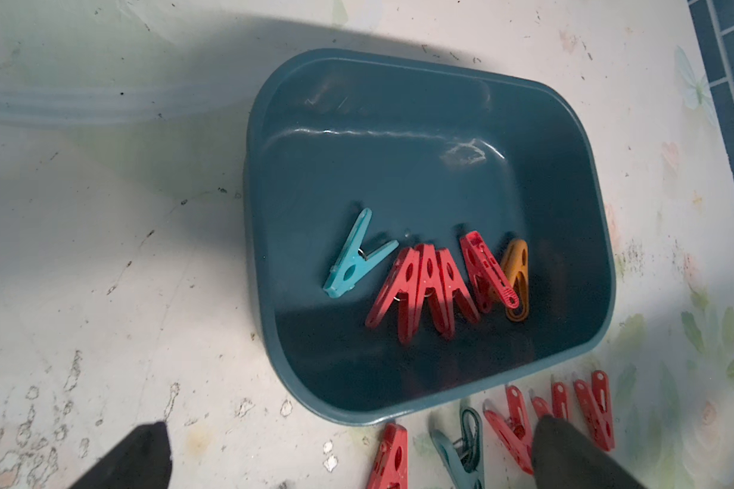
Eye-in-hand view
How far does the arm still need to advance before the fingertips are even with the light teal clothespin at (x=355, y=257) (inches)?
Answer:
5.4 inches.
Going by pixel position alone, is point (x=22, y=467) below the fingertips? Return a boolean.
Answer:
True.
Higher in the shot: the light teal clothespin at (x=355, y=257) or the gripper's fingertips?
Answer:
The light teal clothespin at (x=355, y=257).
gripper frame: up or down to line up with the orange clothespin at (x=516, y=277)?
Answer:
Down.
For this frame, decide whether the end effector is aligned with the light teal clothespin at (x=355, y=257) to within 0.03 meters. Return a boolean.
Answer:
False
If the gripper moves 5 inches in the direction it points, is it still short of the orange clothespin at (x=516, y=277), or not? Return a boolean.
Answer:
True
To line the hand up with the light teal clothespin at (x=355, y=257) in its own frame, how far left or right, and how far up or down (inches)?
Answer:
Right 0.1 inches; down 2.0 inches.
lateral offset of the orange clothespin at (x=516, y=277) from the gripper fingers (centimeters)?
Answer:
Right 12.3 centimeters.
